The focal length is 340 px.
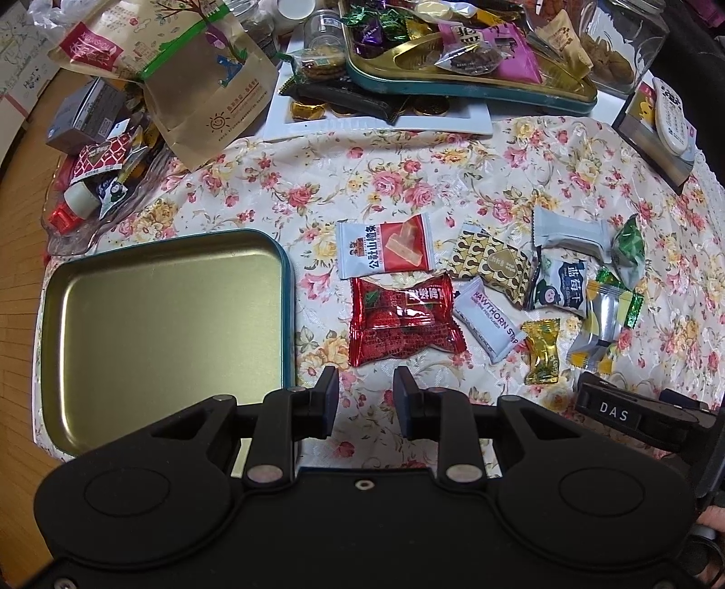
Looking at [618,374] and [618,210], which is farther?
[618,210]

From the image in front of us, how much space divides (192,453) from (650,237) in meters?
0.412

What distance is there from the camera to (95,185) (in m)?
0.294

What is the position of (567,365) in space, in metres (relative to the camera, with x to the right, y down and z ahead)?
(0.167, 0.058, 0.240)

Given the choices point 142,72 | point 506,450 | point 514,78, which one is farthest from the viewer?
point 514,78

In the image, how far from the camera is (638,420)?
0.140 metres

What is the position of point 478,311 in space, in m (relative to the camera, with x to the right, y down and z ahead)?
(0.085, 0.012, 0.247)

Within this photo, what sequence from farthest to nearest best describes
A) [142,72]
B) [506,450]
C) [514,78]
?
1. [514,78]
2. [142,72]
3. [506,450]

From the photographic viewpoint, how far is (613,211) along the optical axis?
274 millimetres

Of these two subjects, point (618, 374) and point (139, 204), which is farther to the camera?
point (139, 204)

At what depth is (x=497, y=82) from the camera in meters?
0.269

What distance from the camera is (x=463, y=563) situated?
3.8 cm

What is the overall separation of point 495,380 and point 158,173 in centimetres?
38.5

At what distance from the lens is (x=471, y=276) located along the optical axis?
255 millimetres

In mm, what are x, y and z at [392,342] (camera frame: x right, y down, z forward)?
(19, 34, 243)

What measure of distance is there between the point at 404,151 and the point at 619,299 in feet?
0.790

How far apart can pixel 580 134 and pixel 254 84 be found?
1.165ft

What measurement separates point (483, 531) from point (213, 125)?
365 mm

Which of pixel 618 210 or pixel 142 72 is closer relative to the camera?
pixel 142 72

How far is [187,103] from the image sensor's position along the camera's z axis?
259 mm

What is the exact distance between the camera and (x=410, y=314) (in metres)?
0.235

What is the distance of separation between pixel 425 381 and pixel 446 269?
0.300ft

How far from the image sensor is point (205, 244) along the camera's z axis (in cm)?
27.6
